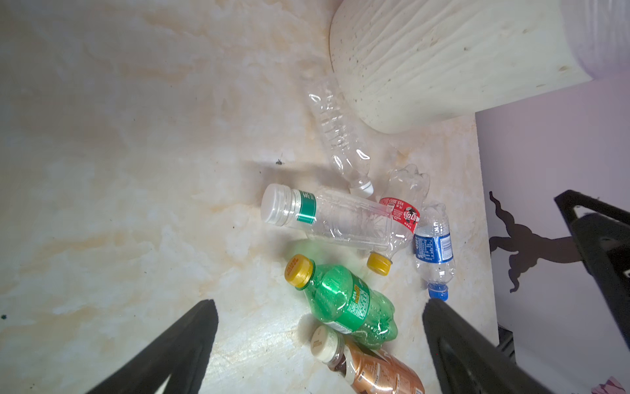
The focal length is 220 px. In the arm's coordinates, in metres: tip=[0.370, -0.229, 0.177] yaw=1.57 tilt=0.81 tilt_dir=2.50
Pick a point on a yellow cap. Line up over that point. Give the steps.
Yellow cap: at (298, 271)
Spot straight below the gripper: (232, 260)
Error right in the picture ~ 0.056 m
Error up in the picture ~ -0.010 m
Picture right, in the arm's axes = (cos(yaw), sin(yaw)) = (cos(1.57), sin(1.57)) = (0.001, 1.000)
Picture up, in the arm's axes = (-sin(yaw), cos(yaw)) = (-1.000, 0.001)
Move = error right * picture right + error up * picture up = 0.056 * (0.001, 1.000) + (-0.010) * (-1.000, 0.001) = (0.010, 0.056) m
New position = tip + move = (0.370, -0.229) + (0.010, 0.056) = (0.380, -0.173) m
Length of the move = sqrt(0.010**2 + 0.056**2) = 0.057 m
Lined up to begin with (within 0.02 m)? 0.057 >= 0.02, so no
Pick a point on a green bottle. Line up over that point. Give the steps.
Green bottle: at (348, 307)
Spot straight below the gripper: (232, 260)
Error right in the picture ~ 0.108 m
Error up in the picture ~ -0.047 m
Picture right, in the arm's axes = (cos(yaw), sin(yaw)) = (cos(1.57), sin(1.57)) = (0.001, 1.000)
Picture up, in the arm's axes = (-sin(yaw), cos(yaw)) = (-1.000, 0.001)
Move = error right * picture right + error up * picture up = 0.108 * (0.001, 1.000) + (-0.047) * (-1.000, 0.001) = (0.047, 0.108) m
New position = tip + move = (0.370, -0.229) + (0.047, 0.108) = (0.417, -0.121) m
Length of the move = sqrt(0.047**2 + 0.108**2) = 0.118 m
Lined up to begin with (within 0.02 m)? 0.118 >= 0.02, so no
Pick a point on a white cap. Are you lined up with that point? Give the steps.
White cap: at (325, 339)
Spot straight below the gripper: (232, 260)
Error right in the picture ~ 0.101 m
Error up in the picture ~ -0.089 m
Picture right, in the arm's axes = (cos(yaw), sin(yaw)) = (cos(1.57), sin(1.57)) = (0.001, 1.000)
Picture up, in the arm's axes = (-sin(yaw), cos(yaw)) = (-1.000, 0.001)
Move = error right * picture right + error up * picture up = 0.101 * (0.001, 1.000) + (-0.089) * (-1.000, 0.001) = (0.089, 0.101) m
New position = tip + move = (0.370, -0.229) + (0.089, 0.101) = (0.459, -0.128) m
Length of the move = sqrt(0.089**2 + 0.101**2) = 0.135 m
Lined up (within 0.02 m)? 0.135 >= 0.02, so no
